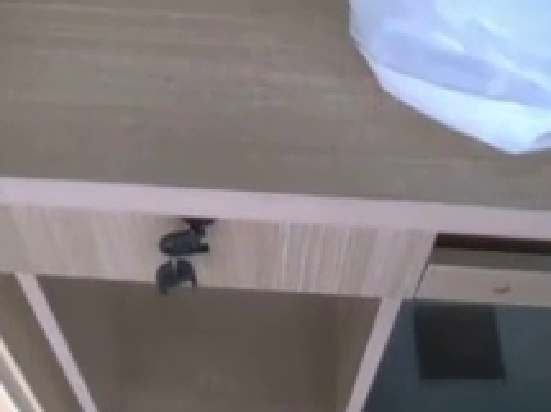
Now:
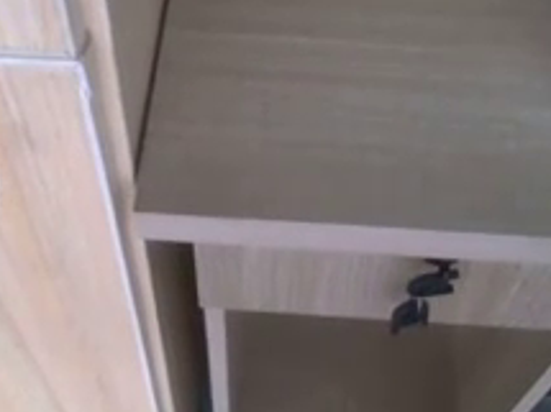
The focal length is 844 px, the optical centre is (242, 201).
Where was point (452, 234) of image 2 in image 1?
[194, 190]
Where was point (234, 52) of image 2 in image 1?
[6, 19]
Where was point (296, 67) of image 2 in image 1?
[63, 33]
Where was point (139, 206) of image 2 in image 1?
out of view
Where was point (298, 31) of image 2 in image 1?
out of view
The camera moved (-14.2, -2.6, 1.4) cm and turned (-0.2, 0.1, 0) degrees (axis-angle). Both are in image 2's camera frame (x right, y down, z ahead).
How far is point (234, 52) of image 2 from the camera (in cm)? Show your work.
Match in image 1: (6, 19)
Lens distortion: small
Without the rotation = (6, 19) rotated by (0.2, -0.1, 0) degrees = (4, 16)
Disparity in x = 4 - 234 = -230 px
Pixels from centre = 4 - 242 = -238 px
Depth = (focal length * move right - pixels from centre * move ahead) / disparity = (844 * (-14.2) - (-238) * 1.4) / (-230) = (-11984.8 - (-333.2)) / (-230) = -11651.6 / (-230) = 50.7 cm
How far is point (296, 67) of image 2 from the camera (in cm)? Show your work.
Match in image 1: (63, 33)
Lens distortion: small
Without the rotation = (63, 33) rotated by (0.2, -0.1, 0) degrees = (61, 30)
Disparity in x = 61 - 296 = -235 px
Pixels from centre = 61 - 242 = -181 px
Depth = (focal length * move right - pixels from centre * move ahead) / disparity = (844 * (-14.2) - (-181) * 1.4) / (-235) = (-11984.8 - (-253.4)) / (-235) = -11731.4 / (-235) = 49.9 cm
